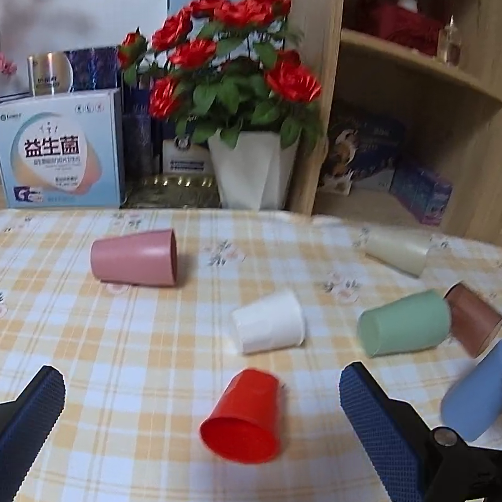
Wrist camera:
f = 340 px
The width of the white cup located at <268, 324> is 2.8 inches.
The true length of the pink cup located at <142, 259>, not its pixel size, is 4.3 inches.
Side to side, the width of the pink cup located at <142, 259> is about 2.5 inches.
Between the green cup located at <416, 321> and the red cup located at <240, 431>, the lens is nearest to the red cup.
The distance of the green cup located at <416, 321> from the white cup located at <268, 324> is about 6.9 inches.
